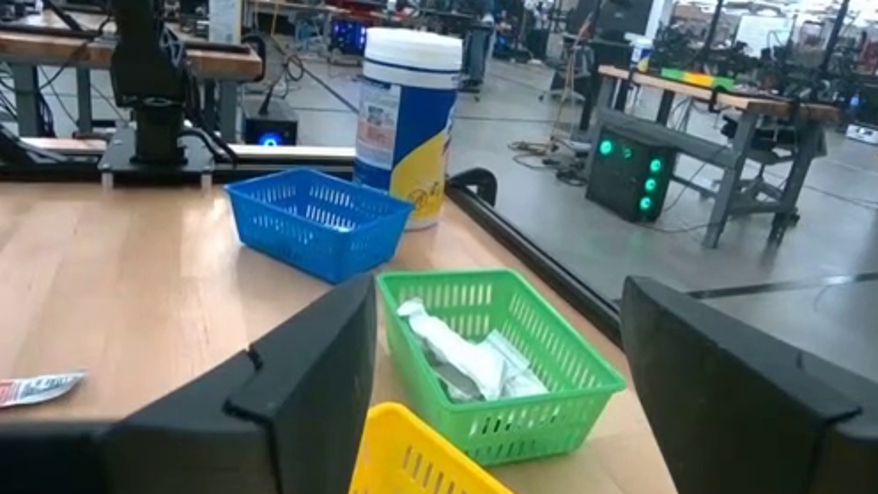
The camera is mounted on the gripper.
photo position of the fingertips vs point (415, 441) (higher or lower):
higher
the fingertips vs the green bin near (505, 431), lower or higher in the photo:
higher
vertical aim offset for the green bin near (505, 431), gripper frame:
18.1cm down
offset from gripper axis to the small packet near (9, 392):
27.0cm to the left; 16.5cm down
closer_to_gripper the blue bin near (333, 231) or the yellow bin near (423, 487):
the yellow bin
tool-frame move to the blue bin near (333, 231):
10.4cm to the left; 13.6cm down; 37.2cm forward
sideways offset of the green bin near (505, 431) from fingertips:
2.8cm to the right
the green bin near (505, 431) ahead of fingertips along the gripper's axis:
17.4cm
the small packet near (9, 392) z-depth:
34.3cm
